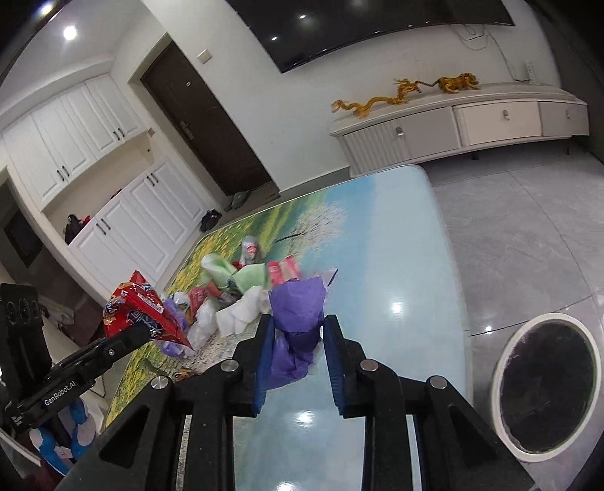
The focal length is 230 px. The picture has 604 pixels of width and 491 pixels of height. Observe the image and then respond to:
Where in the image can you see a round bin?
[547, 385]

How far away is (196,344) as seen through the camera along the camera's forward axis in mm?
290

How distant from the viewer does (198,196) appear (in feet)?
7.723

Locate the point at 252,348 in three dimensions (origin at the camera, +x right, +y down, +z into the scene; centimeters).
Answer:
(-2.0, 3.8, 9.7)

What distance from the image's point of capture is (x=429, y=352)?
154 millimetres

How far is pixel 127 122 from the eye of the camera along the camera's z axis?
1.540 metres

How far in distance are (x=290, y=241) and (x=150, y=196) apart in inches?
82.53

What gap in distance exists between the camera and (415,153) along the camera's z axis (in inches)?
38.11

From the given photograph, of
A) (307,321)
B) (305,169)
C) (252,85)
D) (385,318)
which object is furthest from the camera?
(305,169)

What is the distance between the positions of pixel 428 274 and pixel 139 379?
0.492 m

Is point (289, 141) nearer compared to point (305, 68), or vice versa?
point (305, 68)

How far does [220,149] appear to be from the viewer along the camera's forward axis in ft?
6.969

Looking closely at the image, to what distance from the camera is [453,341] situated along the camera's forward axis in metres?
0.147

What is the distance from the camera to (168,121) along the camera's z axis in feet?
6.153

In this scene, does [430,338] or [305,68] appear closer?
[430,338]

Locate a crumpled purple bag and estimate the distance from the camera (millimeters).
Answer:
(298, 321), 118 millimeters

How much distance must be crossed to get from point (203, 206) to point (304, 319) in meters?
2.619

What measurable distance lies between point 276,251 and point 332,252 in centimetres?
10.7

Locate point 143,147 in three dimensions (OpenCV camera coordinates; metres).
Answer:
(-1.716, -1.281, 1.916)
